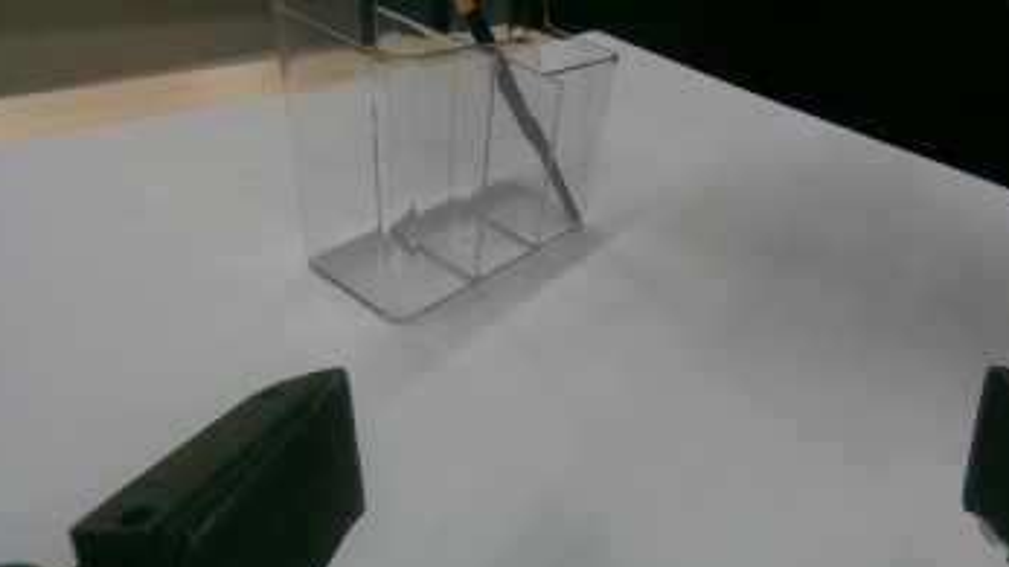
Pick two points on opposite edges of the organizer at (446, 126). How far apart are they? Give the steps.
Real size ≈ 13.0 cm
Edges: (295, 159), (594, 159)
Size in pixels = 594 - 295 = 299 px
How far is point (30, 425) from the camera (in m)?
0.18
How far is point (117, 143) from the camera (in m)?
0.30
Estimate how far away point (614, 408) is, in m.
0.23
